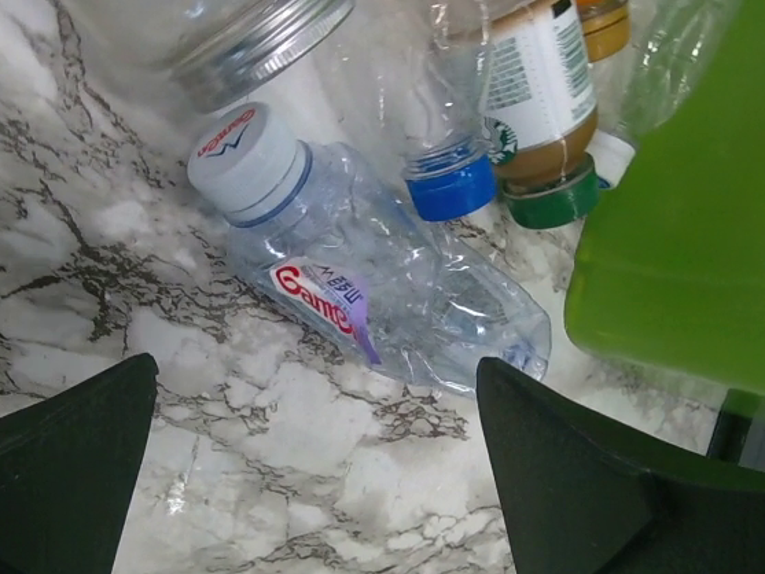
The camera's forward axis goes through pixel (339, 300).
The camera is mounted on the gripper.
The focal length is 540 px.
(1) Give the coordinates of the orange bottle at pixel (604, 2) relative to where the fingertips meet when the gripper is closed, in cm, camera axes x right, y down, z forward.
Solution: (11.8, -14.4, 7.4)
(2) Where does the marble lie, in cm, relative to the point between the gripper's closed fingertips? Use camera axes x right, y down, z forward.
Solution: (-0.4, 6.2, 8.0)
